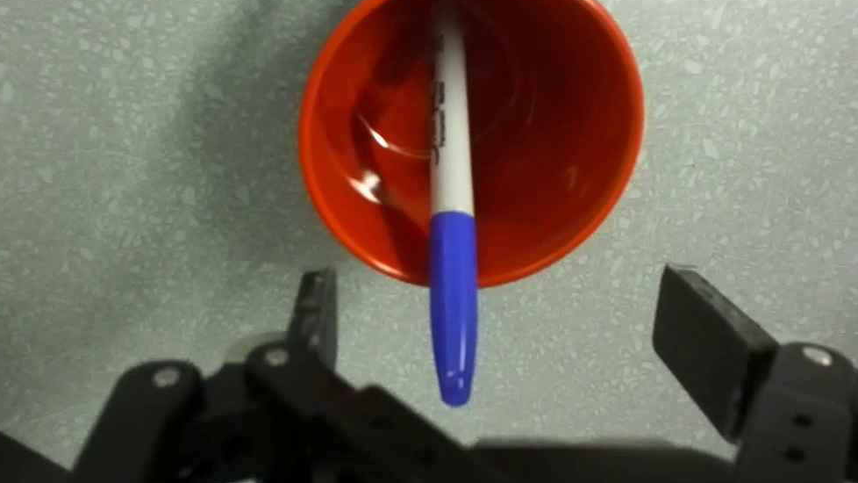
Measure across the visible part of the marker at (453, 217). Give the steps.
True size: about 12.8 cm
Edge pixels: (453, 2), (453, 406)
Apparent size = 406 - 2 = 404 px
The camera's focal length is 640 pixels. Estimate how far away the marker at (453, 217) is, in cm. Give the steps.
Distance = focal length * true size / apparent size = 640 * 12.8 / 404 = 20.3 cm
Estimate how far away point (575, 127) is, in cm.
20.5
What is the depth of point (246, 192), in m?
0.266
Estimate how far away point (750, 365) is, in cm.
12.2
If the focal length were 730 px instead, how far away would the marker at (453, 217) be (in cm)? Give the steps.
Distance = focal length * true size / apparent size = 730 * 12.8 / 404 = 23.1 cm
